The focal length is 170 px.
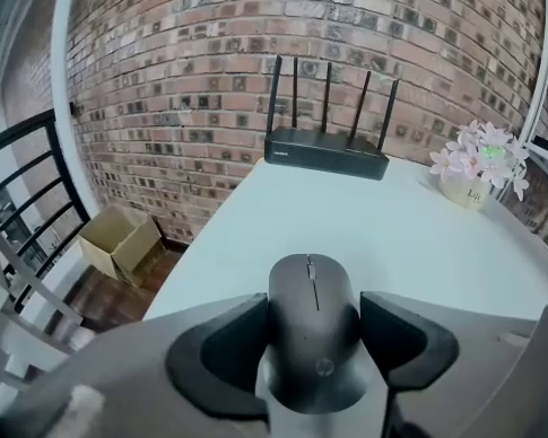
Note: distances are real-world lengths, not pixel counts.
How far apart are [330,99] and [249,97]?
0.847 feet

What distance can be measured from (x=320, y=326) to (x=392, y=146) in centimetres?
59.4

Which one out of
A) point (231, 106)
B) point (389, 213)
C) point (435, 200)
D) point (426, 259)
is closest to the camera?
point (426, 259)

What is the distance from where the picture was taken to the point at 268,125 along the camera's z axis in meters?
0.382

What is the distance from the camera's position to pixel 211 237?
0.580ft

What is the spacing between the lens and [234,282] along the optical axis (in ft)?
0.459

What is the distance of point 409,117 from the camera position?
0.376m

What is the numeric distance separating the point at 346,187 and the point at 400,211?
0.322ft

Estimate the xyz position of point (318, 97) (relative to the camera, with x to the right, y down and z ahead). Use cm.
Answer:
(11.8, -36.8, 43.2)

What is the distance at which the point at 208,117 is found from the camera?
55.5cm

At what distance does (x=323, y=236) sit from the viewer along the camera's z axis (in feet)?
0.591

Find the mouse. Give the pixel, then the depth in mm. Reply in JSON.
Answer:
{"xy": [312, 308], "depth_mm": 102}

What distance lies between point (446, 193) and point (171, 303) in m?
0.506

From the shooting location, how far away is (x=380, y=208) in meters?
0.224

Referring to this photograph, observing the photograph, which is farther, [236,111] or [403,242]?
[236,111]

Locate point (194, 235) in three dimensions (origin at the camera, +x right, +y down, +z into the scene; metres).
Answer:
(-0.459, 0.096, 0.983)

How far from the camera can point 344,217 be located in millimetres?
206

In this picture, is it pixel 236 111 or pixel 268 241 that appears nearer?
pixel 268 241
